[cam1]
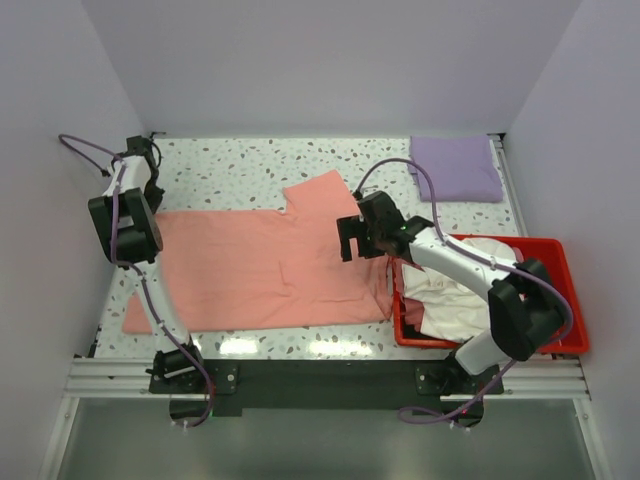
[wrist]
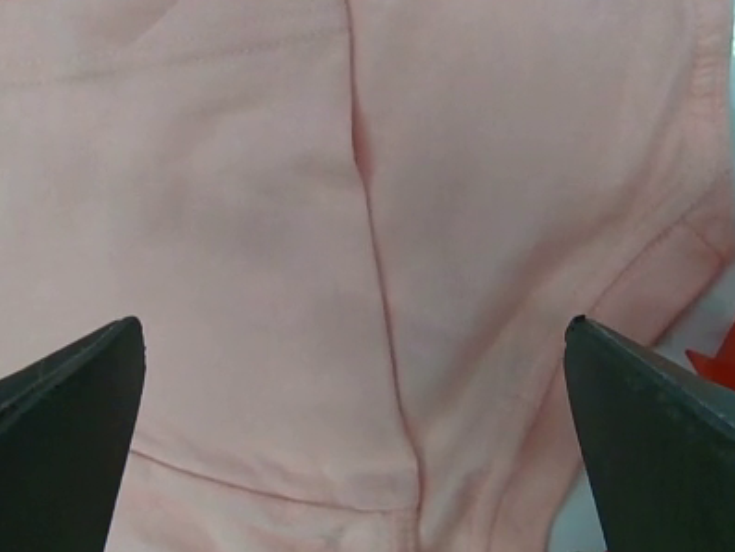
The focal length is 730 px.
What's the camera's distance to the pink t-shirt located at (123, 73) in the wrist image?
8.6 inches

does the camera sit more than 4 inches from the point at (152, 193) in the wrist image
Yes

